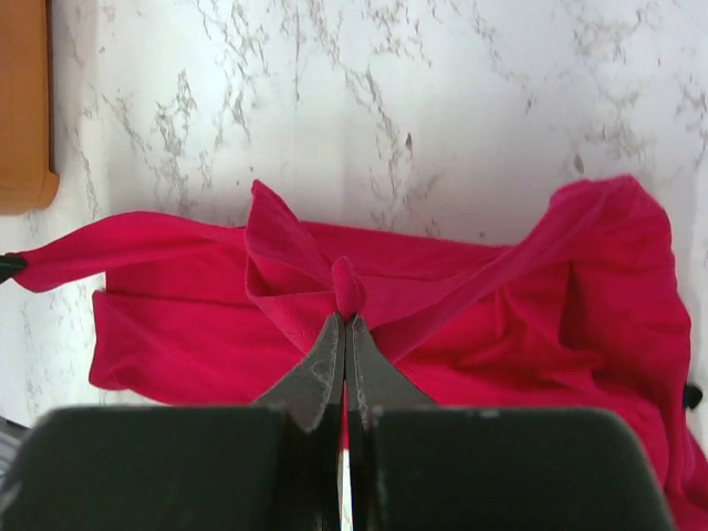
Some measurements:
Is the gap between the camera and point [564, 95] smaller than 20 cm?

no

Find the distance between point [559, 120] and the camera. I need it in cm. Round it. Leave out the unit.

30

Point [102, 40]: how much farther than point [688, 457] (cm)? Round it. Leave out the unit.

26

What's the camera's distance to point [252, 175] (cm)? Round it. Leave out the unit.

43

Quick one: depth of point [301, 69] (cm)? Round it. Leave out the unit.

40

Let me know whether point [281, 87] is farther from the camera than 20 cm.

yes

